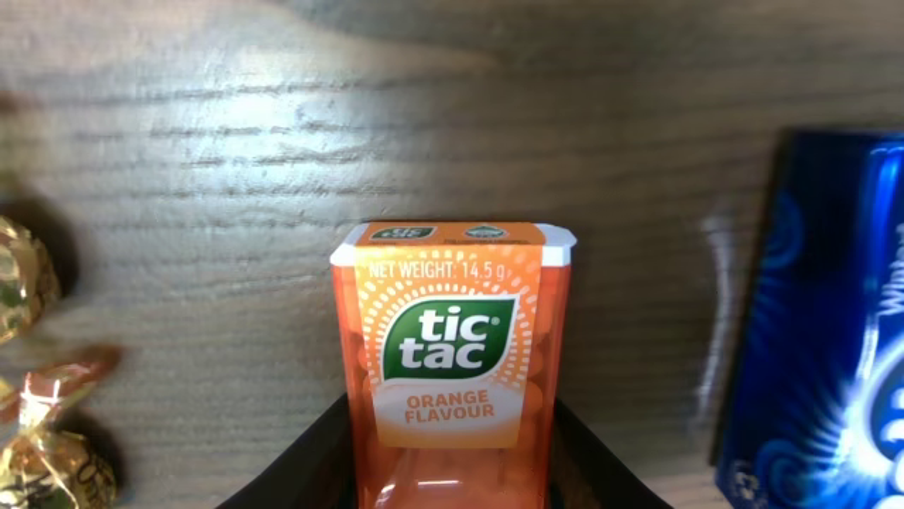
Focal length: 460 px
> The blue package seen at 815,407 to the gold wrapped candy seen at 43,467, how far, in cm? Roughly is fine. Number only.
14
